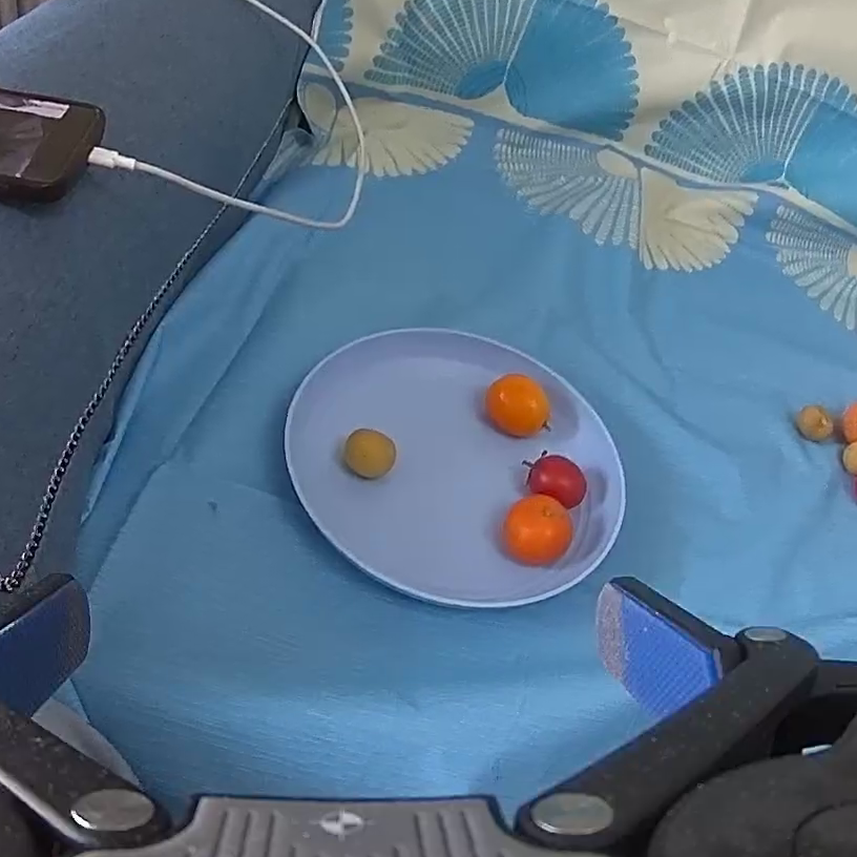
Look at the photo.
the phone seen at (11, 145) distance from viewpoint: 0.33 m
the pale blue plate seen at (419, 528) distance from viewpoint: 0.40 m
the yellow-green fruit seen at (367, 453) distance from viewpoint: 0.41 m
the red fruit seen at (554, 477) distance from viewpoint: 0.42 m
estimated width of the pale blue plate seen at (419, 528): 0.19 m
